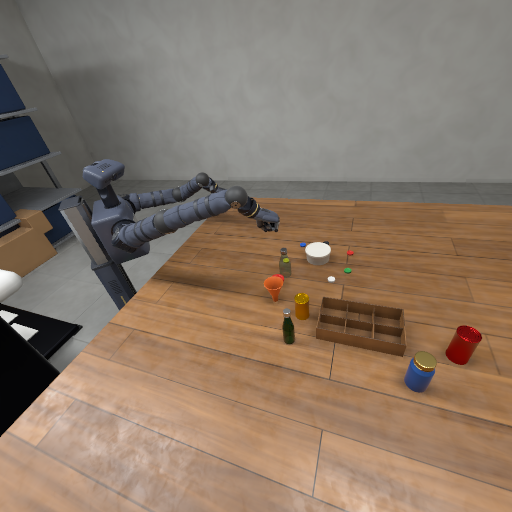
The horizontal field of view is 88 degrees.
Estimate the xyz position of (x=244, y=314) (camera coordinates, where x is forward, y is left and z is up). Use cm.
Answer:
(104.4, 4.5, -23.0)

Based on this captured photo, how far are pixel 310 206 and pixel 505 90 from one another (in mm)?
2989

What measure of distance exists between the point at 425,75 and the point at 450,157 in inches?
40.79

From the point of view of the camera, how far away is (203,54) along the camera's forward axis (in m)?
3.625

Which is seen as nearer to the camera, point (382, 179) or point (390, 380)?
point (390, 380)

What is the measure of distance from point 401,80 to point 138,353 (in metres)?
3.837

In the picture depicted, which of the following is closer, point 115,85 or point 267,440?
point 267,440

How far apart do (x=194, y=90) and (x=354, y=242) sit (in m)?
3.822

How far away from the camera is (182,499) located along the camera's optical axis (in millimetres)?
621

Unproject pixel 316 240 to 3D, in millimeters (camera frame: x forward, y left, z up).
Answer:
(1380, -314, 80)

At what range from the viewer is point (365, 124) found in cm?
347.7

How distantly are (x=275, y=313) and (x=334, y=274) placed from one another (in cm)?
32.9

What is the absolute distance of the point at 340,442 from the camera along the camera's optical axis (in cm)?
66.9

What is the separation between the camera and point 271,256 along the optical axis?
132.1 cm

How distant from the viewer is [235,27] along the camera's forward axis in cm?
332.3

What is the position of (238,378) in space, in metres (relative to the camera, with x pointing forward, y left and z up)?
(0.838, 0.055, -0.386)

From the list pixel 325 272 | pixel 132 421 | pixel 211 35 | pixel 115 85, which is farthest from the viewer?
pixel 115 85

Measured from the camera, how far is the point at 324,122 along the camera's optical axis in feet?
11.893

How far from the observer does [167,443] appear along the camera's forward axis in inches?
28.27

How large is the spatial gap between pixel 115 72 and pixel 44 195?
2.240 m

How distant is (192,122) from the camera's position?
4265 mm

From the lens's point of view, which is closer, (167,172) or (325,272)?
(325,272)

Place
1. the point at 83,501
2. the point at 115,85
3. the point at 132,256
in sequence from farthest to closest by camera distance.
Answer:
the point at 115,85 → the point at 132,256 → the point at 83,501
